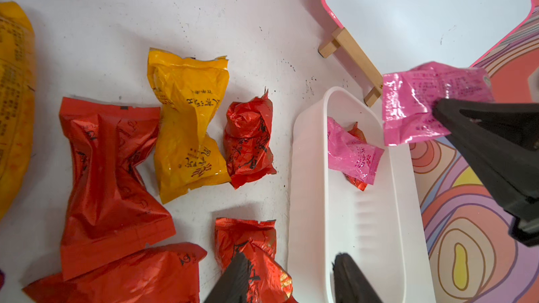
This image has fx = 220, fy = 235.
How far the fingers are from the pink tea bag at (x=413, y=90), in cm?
15.7 cm

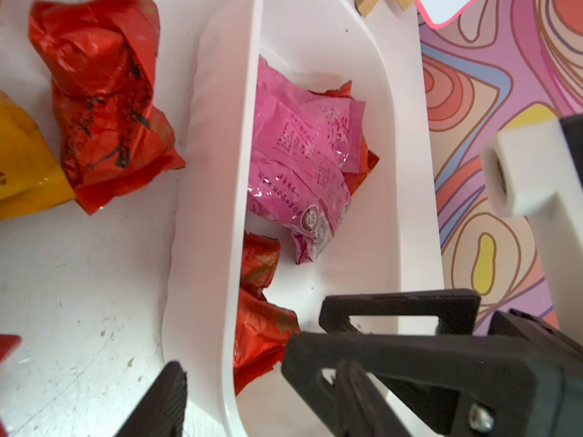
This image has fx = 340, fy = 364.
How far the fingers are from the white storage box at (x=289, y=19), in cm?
21.7 cm

